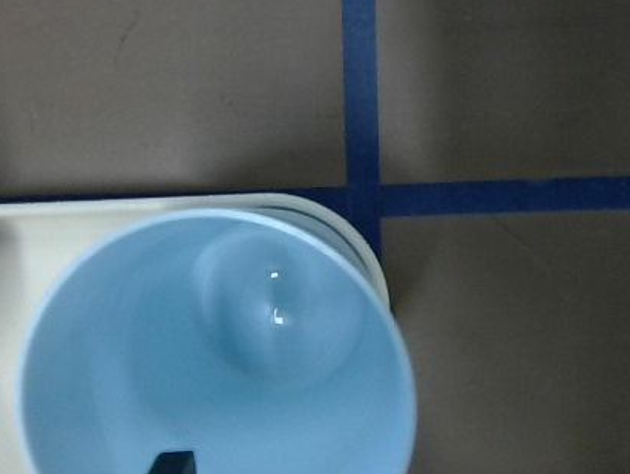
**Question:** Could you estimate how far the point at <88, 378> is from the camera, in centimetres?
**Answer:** Somewhere near 16.2cm.

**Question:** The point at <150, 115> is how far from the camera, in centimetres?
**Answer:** 21.4cm, roughly.

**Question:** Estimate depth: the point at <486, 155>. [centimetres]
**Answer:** It's about 20.7cm away.

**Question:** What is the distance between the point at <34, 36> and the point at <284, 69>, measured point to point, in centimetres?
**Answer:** Around 7.4cm, point to point.

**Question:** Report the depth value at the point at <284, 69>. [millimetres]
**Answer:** I'd say 208mm.

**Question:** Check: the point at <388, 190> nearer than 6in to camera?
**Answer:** no

